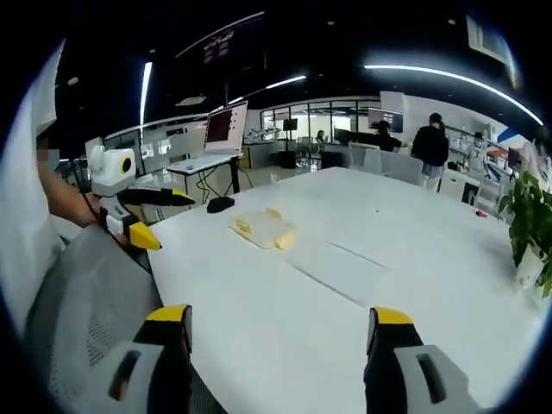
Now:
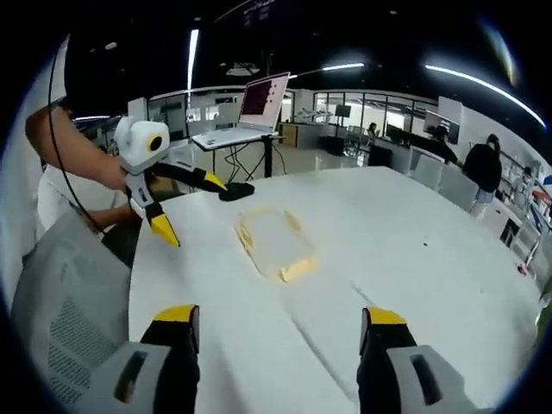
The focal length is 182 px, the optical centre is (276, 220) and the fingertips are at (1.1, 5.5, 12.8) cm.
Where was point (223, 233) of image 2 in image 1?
[221, 232]
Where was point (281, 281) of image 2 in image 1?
[278, 249]
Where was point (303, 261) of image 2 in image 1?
[290, 234]
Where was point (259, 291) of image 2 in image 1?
[265, 257]
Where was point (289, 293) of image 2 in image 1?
[286, 255]
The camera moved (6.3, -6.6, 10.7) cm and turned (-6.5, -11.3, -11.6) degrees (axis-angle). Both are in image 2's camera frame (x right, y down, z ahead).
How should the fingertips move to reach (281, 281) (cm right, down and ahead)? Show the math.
In image 1: (278, 249)
Lens distortion: small
Corrected for the turn = (278, 249) rotated by (6.5, 11.3, 11.6) degrees = (310, 232)
Parallax in y = 232 - 281 = -49 px
Pixels from centre = 232 - 220 = 12 px
Depth = (focal length * move down - pixels from centre * move ahead) / parallax = (182 * (-6.6) - 12 * 10.7) / (-49) = (-1201.2 - 128.4) / (-49) = -1329.6 / (-49) = 27.1 cm
Right of the camera ~ 0.7 cm
Down from the camera ~ 9.5 cm
From the fingertips = (right, down, depth) - fingertips = (0.7, 9.5, 27.1) - (1.1, 5.5, 12.8) = (-0.4, 4.0, 14.3) cm
Between the fingers? no
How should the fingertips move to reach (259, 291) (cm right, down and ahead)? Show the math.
In image 1: (265, 257)
Lens distortion: small
Corrected for the turn = (265, 257) rotated by (6.5, 11.3, 11.6) degrees = (296, 237)
Parallax in y = 237 - 291 = -54 px
Pixels from centre = 237 - 220 = 17 px
Depth = (focal length * move down - pixels from centre * move ahead) / parallax = (182 * (-6.6) - 17 * 10.7) / (-54) = (-1201.2 - 181.9) / (-54) = -1383.1 / (-54) = 25.6 cm
Right of the camera ~ -2.6 cm
Down from the camera ~ 10.5 cm
From the fingertips = (right, down, depth) - fingertips = (-2.6, 10.5, 25.6) - (1.1, 5.5, 12.8) = (-3.7, 5.0, 12.8) cm
Between the fingers? no
